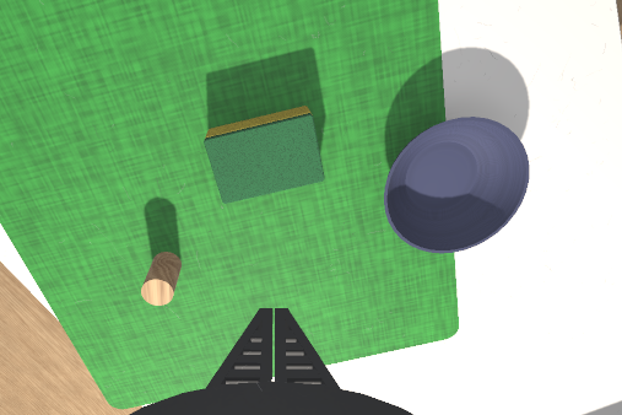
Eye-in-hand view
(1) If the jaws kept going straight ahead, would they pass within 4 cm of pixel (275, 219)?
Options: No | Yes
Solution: No
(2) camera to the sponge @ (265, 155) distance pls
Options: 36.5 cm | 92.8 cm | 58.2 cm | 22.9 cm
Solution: 36.5 cm
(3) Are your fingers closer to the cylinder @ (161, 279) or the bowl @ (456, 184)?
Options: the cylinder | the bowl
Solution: the cylinder
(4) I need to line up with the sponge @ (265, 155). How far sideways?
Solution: 0.8 cm left
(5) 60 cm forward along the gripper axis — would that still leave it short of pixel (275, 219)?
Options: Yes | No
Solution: No
